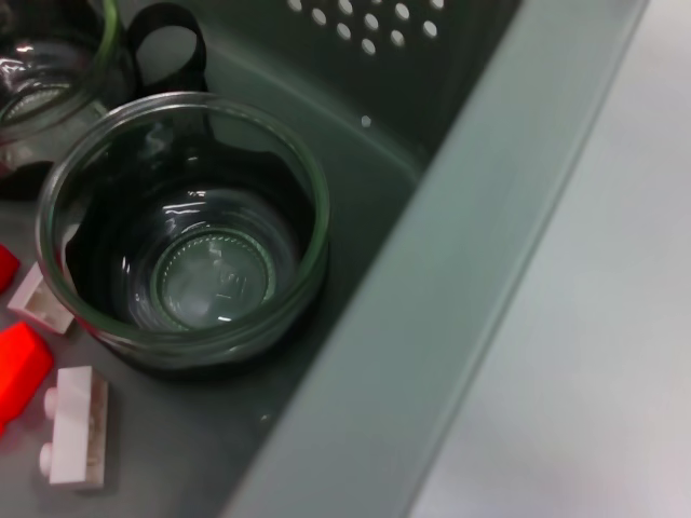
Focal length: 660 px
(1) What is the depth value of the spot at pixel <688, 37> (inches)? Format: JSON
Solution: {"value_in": 10.5}
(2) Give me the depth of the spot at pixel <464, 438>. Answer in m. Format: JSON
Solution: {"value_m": 0.198}
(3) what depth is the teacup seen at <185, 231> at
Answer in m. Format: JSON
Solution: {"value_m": 0.213}
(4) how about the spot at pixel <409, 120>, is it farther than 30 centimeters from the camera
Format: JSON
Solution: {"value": false}
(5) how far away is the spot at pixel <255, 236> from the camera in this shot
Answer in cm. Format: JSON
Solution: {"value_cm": 21.4}
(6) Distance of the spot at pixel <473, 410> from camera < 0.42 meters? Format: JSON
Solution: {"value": true}
